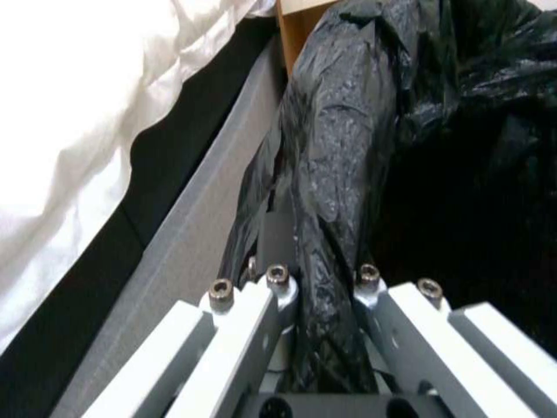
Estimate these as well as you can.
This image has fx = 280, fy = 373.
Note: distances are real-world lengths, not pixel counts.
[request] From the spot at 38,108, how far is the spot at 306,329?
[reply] around 26.1 cm
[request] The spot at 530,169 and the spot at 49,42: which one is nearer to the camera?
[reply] the spot at 530,169
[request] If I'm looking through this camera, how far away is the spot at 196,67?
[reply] around 50.0 cm
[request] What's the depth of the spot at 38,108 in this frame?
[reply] around 22.6 cm
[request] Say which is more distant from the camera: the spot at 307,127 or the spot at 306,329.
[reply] the spot at 307,127
